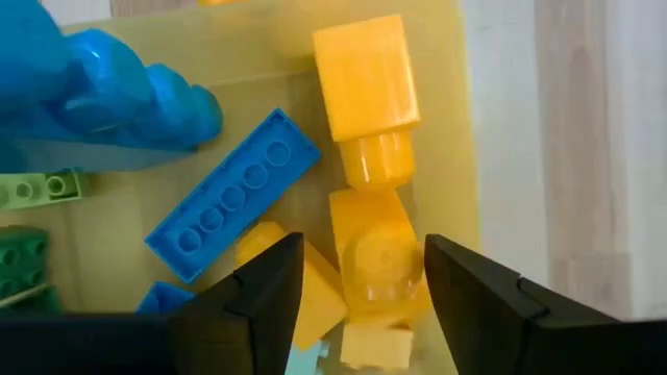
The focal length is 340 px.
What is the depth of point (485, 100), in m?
0.179
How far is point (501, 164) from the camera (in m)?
0.181
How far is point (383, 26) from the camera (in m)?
0.114
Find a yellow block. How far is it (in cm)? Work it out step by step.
Location: (362, 57)
Opposite edges: (355, 23), (388, 187)
Size in pixels = sqrt((388 - 355)^2 + (187 - 23)^2) = 167 px
Real size: about 5.7 cm
Distance = focal length * real size / size in pixels = 340 * 5.7 / 167 = 11.6 cm
